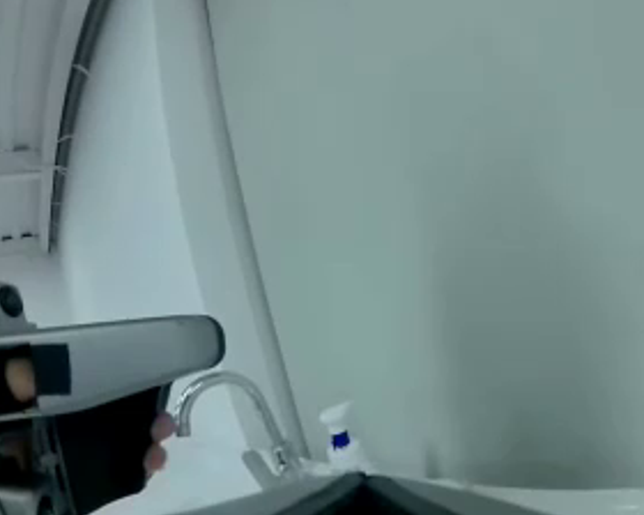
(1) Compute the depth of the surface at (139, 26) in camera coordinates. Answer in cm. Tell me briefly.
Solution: The camera is separated from the surface at (139, 26) by 103.9 centimetres.
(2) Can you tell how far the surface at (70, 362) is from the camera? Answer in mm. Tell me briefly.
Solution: The surface at (70, 362) has a depth from the camera of 115 millimetres.
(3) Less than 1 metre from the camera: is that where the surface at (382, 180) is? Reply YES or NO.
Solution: YES
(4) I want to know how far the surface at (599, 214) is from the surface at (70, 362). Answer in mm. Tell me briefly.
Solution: The distance of the surface at (599, 214) from the surface at (70, 362) is about 493 millimetres.
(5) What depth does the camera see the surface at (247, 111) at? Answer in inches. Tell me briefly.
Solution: The distance between the lens and the surface at (247, 111) is 34.4 inches.
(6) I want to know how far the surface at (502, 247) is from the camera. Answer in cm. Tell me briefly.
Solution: In camera coordinates, the surface at (502, 247) has a depth of 43.8 centimetres.
